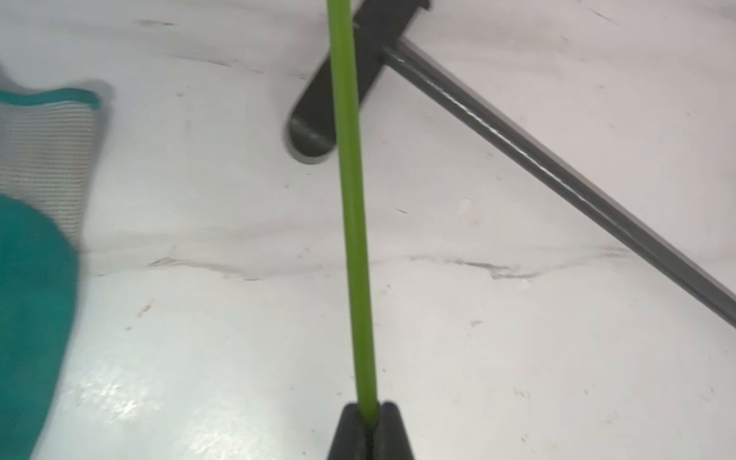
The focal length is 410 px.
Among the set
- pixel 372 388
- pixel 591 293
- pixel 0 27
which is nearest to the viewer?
pixel 372 388

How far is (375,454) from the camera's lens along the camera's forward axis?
8.0cm

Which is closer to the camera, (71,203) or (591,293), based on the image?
(71,203)

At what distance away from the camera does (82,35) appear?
0.613 feet

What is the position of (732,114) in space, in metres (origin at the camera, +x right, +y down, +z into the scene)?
(0.249, -0.075, 0.273)

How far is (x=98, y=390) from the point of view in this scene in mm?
195

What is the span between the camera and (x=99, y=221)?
0.19 metres

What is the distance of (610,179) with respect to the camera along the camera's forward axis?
0.829 feet

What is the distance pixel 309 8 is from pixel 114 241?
14.3 centimetres

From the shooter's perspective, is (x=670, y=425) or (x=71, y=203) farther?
(x=670, y=425)

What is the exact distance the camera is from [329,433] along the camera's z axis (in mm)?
218

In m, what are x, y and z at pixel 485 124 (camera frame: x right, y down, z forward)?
(0.062, -0.052, 0.212)

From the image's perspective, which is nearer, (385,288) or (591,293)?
(385,288)

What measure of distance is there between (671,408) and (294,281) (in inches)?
9.71

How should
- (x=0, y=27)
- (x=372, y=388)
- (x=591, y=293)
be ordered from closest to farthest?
(x=372, y=388)
(x=0, y=27)
(x=591, y=293)

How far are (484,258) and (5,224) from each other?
0.723 ft

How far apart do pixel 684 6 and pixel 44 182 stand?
14.95 inches

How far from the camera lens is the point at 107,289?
0.19 m

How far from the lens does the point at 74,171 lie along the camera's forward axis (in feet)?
0.60

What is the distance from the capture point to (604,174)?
9.91 inches

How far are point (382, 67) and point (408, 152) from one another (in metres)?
0.04

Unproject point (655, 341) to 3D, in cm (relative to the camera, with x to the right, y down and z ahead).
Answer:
(18.0, 6.4, 26.3)

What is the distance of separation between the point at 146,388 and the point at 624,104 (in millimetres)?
305
